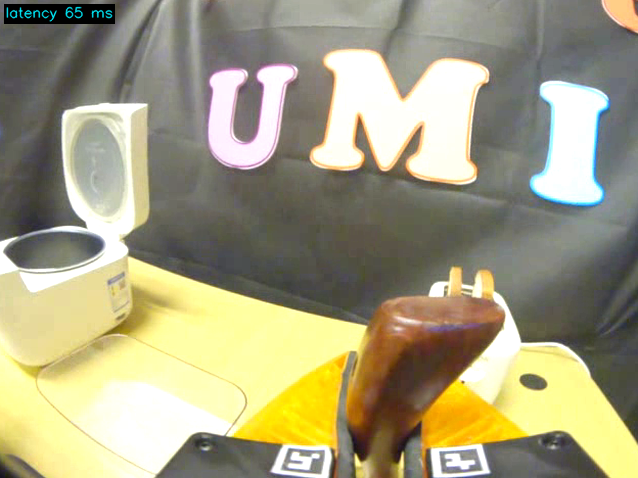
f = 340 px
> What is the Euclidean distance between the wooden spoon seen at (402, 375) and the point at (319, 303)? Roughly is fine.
0.73 m
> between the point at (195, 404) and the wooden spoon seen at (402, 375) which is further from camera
The point at (195, 404)
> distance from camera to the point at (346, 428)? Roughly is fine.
0.09 m
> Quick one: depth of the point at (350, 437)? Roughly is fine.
0.08 m
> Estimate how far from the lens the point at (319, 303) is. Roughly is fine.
0.79 m
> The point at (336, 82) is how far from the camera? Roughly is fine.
0.65 m
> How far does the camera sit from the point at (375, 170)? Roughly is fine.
0.67 m
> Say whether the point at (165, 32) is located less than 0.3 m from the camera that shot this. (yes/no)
No
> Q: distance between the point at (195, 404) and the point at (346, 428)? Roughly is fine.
0.37 m
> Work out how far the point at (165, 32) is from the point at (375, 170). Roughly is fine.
0.78 m
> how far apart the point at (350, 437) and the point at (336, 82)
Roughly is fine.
0.73 m
